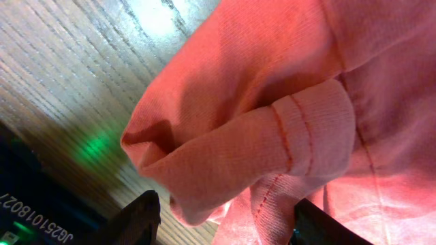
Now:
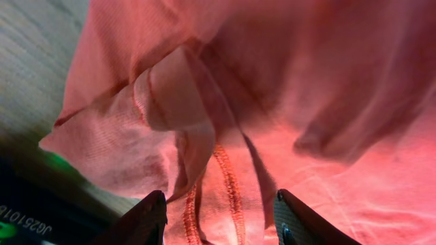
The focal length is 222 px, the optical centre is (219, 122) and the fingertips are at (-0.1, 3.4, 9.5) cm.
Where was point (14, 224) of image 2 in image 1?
[36, 228]
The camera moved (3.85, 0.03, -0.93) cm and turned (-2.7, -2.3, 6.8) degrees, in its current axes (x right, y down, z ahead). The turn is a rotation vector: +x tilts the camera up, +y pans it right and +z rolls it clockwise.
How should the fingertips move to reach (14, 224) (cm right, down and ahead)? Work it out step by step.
Same point in image 1: (36, 228)
Lens distortion: small
With the camera's turn undone = (36, 228) rotated by (2.7, 2.3, -6.8) degrees = (67, 232)
Shift in x = 67 - 14 = 53 px
Pixels from centre = 67 - 219 = -152 px
Depth = (focal length * move right - pixels from centre * move ahead) / shift = (222 * 3.85 - (-152) * (-0.93)) / 53 = (854.7 - 141.36) / 53 = 713.34 / 53 = 13.5 cm
Right of the camera = (x - centre x) * depth / focal length = (14 - 219) * 13.5 / 222 = -12.5 cm
Down from the camera = (y - centre y) * depth / focal length = (224 - 122) * 13.5 / 222 = 6.2 cm
From the fingertips = (right, down, depth) - fingertips = (-12.5, 6.2, 13.5) - (-0.1, 3.4, 9.5) = (-12.4, 2.8, 4.0) cm
Between the fingers? no
